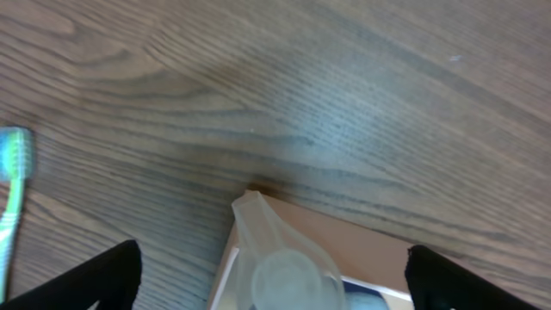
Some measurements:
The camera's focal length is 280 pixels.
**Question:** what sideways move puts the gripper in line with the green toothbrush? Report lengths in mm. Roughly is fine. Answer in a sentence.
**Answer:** The lateral shift required before the jaws line up with the green toothbrush is 176 millimeters left.

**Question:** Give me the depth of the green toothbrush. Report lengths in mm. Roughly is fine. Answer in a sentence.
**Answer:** The camera sees the green toothbrush at a depth of 187 millimeters.

